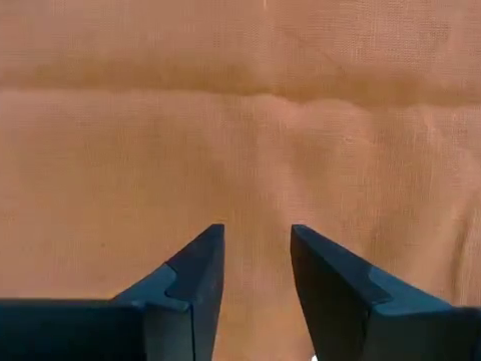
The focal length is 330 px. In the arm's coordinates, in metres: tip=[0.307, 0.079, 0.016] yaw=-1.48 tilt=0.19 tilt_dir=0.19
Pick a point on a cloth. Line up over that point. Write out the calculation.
Cloth: at (123, 121)
Going straight down, the gripper lands at: (256, 224)
Gap right in the picture ≈ -0.050 m
Gap up in the picture ≈ 0.040 m
Picture right, in the arm's axes = (cos(yaw), sin(yaw)) = (cos(-1.48), sin(-1.48)) = (0.091, -0.996)
Picture up, in the arm's axes = (-sin(yaw), cos(yaw)) = (0.996, 0.091)
Move = gap right × picture right + gap up × picture up = -0.050 × (0.091, -0.996) + 0.040 × (0.996, 0.091) = (0.035, 0.053) m
Target = tip + move = (0.307, 0.079) + (0.035, 0.053) = (0.342, 0.132) m
Length of the move = √(0.035² + 0.053²) = 0.064 m
Lined up already (within 0.02 m)? 0.064 ≥ 0.02, so no
